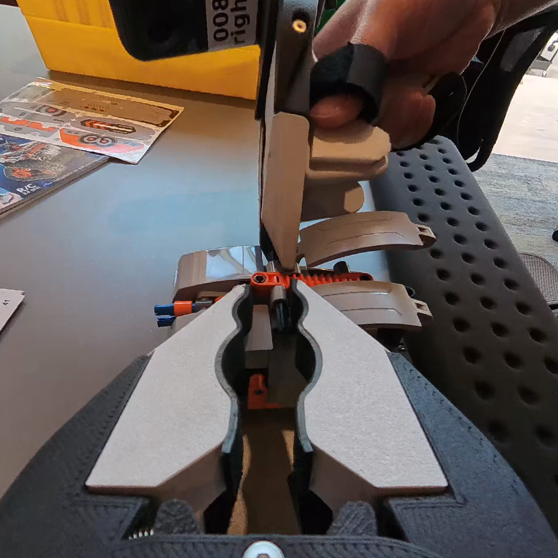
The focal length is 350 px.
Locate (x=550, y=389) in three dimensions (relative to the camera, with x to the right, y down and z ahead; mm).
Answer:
(144, 60, 184)

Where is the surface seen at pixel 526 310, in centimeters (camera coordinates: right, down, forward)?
(16.0, 2.2, 23.0)

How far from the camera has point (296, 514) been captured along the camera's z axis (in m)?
0.142

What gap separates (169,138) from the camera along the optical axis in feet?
1.214

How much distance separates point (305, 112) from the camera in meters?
0.159

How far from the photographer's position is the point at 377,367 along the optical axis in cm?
8.8

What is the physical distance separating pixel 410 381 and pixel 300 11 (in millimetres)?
157

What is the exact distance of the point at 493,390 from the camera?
0.181 m

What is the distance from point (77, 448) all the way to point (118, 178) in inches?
11.22

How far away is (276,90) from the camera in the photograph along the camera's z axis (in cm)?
15.8

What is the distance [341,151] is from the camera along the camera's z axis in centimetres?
16.8

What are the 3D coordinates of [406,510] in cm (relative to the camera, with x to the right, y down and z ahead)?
(2.2, 4.0, 5.6)

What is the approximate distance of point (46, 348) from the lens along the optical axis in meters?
0.186

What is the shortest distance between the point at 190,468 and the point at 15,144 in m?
0.368

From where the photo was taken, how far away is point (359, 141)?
0.173 meters
